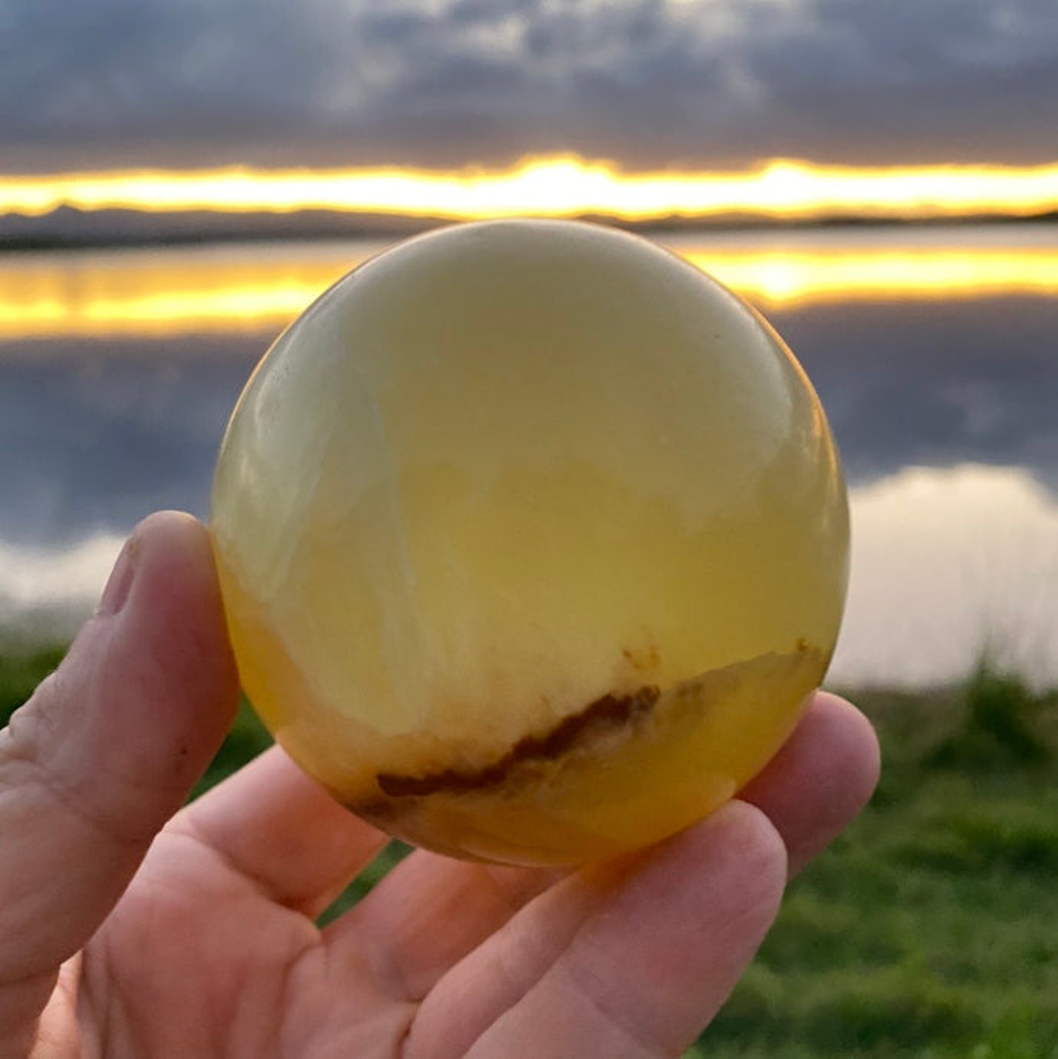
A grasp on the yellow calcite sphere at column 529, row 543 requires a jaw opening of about 7cm.
